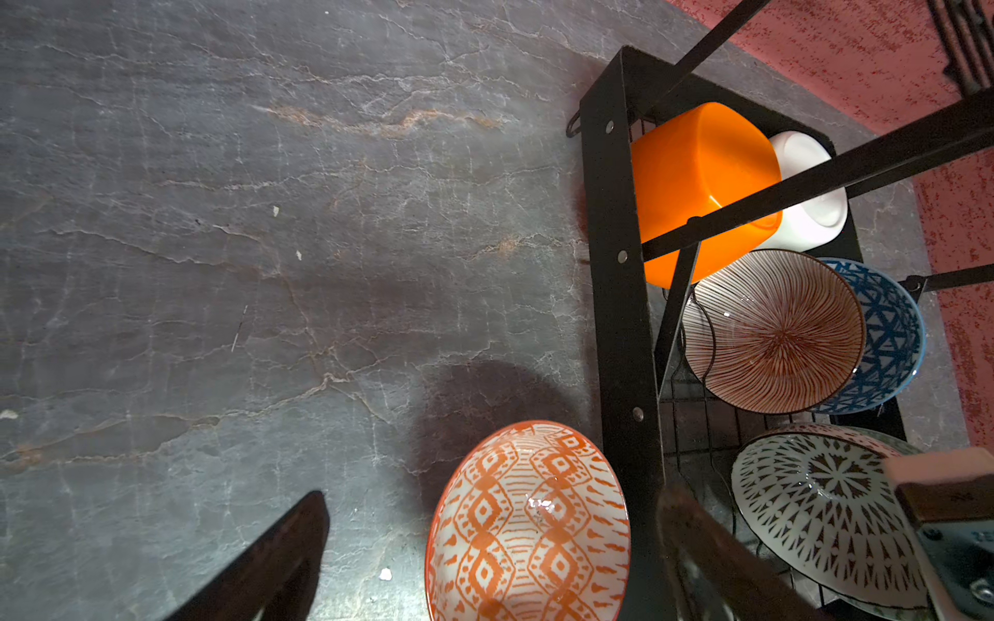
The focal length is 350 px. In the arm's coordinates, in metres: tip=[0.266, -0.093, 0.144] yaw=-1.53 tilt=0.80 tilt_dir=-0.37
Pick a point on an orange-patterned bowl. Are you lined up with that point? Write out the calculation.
Orange-patterned bowl: at (529, 537)
Spot straight below the gripper: (412, 449)
Offset right in the image ≈ 0.074 m
Offset up in the image ≈ -0.051 m
Image right, in the arm's axes = (cos(yaw), sin(yaw)) = (cos(-1.53), sin(-1.53)) = (0.041, -0.999)
Image up, in the arm's axes = (-sin(yaw), cos(yaw)) = (0.999, 0.041)
Move = offset right × image right + offset up × image up = 0.074 × (0.041, -0.999) + (-0.051) × (0.999, 0.041) = (-0.048, -0.076) m
Target = tip + move = (0.266, -0.093) + (-0.048, -0.076) = (0.218, -0.169) m
Distance to move = √((-0.048)² + (-0.076)²) = 0.090 m
Lined up (within 0.02 m)? 0.090 ≥ 0.02, so no
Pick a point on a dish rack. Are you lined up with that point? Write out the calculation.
Dish rack: at (674, 434)
Spot straight below the gripper: (412, 449)
Offset right in the image ≈ 0.195 m
Offset up in the image ≈ 0.003 m
Image right, in the arm's axes = (cos(yaw), sin(yaw)) = (cos(-1.53), sin(-1.53)) = (0.041, -0.999)
Image up, in the arm's axes = (-sin(yaw), cos(yaw)) = (0.999, 0.041)
Move = offset right × image right + offset up × image up = 0.195 × (0.041, -0.999) + 0.003 × (0.999, 0.041) = (0.011, -0.195) m
Target = tip + move = (0.266, -0.093) + (0.011, -0.195) = (0.277, -0.288) m
Distance to move = √(0.011² + (-0.195)²) = 0.195 m
Lined up (within 0.02 m)? 0.195 ≥ 0.02, so no
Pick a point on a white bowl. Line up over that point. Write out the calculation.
White bowl: at (813, 223)
Spot straight below the gripper: (412, 449)
Offset right in the image ≈ 0.317 m
Offset up in the image ≈ 0.163 m
Image right, in the arm's axes = (cos(yaw), sin(yaw)) = (cos(-1.53), sin(-1.53)) = (0.041, -0.999)
Image up, in the arm's axes = (-sin(yaw), cos(yaw)) = (0.999, 0.041)
Move = offset right × image right + offset up × image up = 0.317 × (0.041, -0.999) + 0.163 × (0.999, 0.041) = (0.176, -0.310) m
Target = tip + move = (0.266, -0.093) + (0.176, -0.310) = (0.442, -0.403) m
Distance to move = √(0.176² + (-0.310)²) = 0.356 m
Lined up before the move (within 0.02 m)? 0.356 ≥ 0.02, so no
